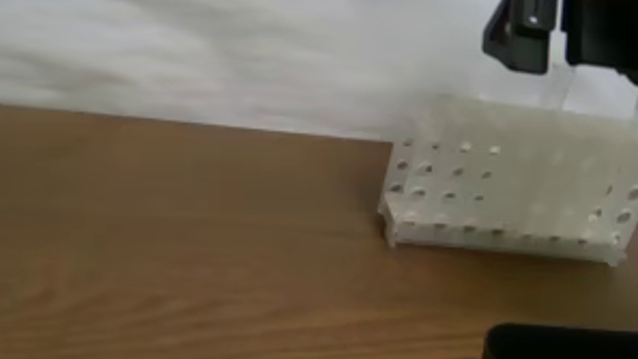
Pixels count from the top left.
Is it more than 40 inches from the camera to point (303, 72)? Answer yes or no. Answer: No
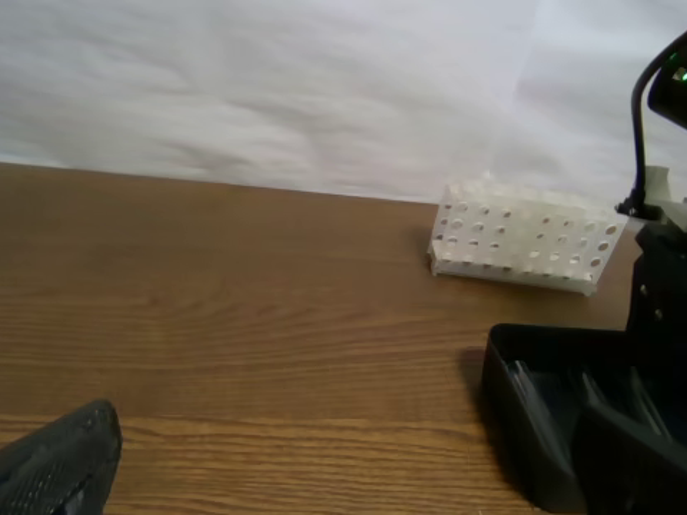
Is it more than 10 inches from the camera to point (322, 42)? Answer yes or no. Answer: Yes
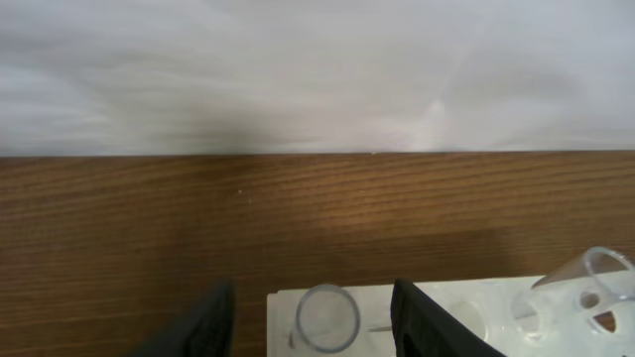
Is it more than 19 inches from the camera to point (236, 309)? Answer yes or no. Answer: No
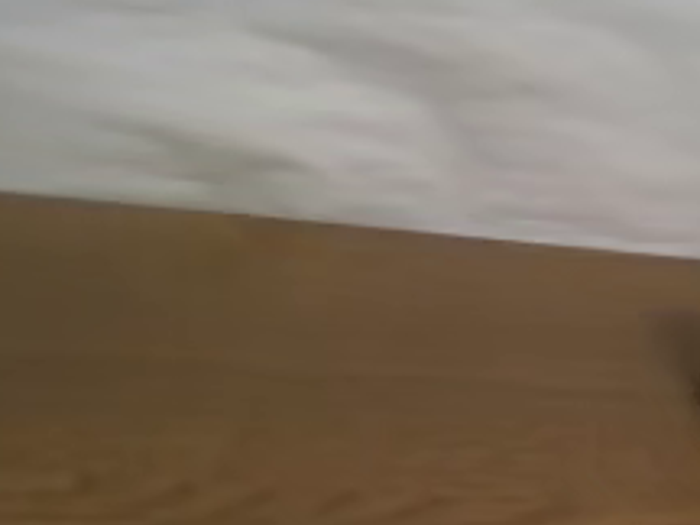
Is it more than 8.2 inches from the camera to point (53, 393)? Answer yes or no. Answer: Yes
